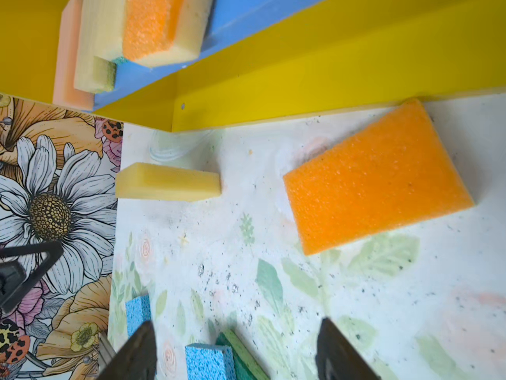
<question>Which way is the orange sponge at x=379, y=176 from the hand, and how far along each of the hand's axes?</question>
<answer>Right 10.1 cm, up 1.1 cm, forward 10.1 cm.</answer>
